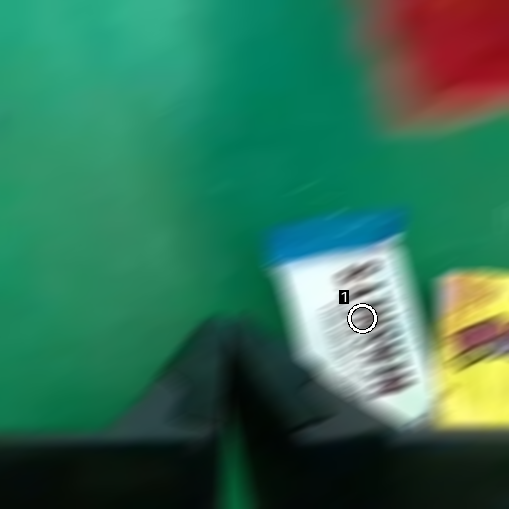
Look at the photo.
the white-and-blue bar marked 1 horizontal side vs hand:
Right
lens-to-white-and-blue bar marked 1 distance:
111 mm
